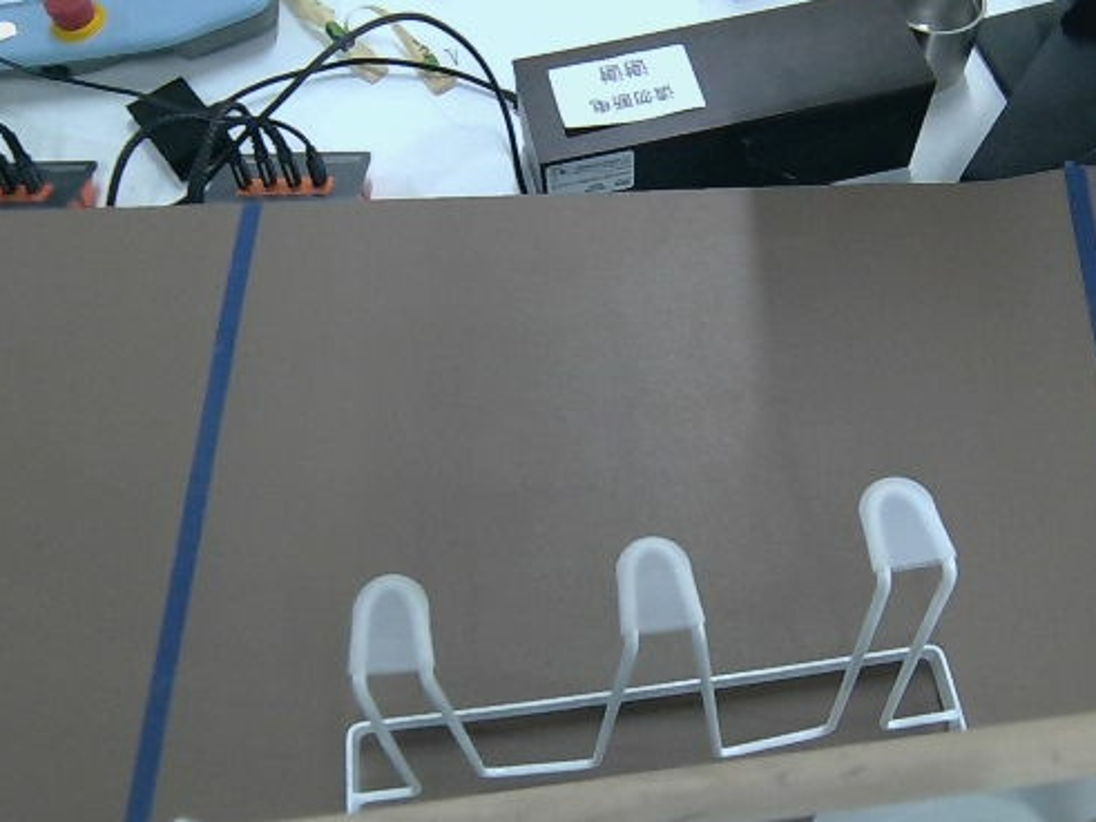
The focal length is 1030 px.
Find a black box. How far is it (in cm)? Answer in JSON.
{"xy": [815, 90], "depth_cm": 57.2}
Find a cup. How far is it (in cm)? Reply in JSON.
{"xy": [945, 7], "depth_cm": 61.0}
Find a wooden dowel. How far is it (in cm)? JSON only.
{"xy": [710, 796], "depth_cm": 21.6}
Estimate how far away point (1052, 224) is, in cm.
48.3
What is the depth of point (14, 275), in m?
0.50
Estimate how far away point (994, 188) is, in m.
0.49
